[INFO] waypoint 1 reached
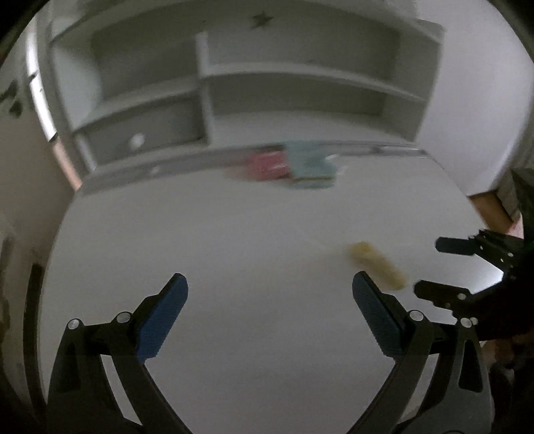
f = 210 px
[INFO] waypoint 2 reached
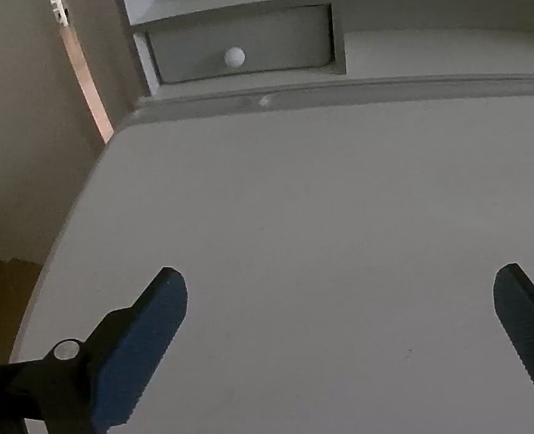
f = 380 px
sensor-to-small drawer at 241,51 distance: 0.42 meters
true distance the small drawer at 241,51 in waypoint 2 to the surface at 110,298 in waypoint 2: 0.31 meters
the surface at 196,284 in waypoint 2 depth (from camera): 0.27 meters
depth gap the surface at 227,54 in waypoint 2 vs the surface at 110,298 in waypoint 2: 0.15 meters
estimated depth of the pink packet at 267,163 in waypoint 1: 0.27 meters
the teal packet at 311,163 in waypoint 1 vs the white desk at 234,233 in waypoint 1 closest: The white desk
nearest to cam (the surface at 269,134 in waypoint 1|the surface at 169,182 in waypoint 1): The surface at 169,182 in waypoint 1
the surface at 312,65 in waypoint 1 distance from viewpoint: 0.35 meters
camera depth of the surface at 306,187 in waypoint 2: 0.31 meters
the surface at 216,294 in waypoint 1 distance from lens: 0.17 meters
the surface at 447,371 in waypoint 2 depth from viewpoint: 0.19 meters
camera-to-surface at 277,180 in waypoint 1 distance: 0.27 meters
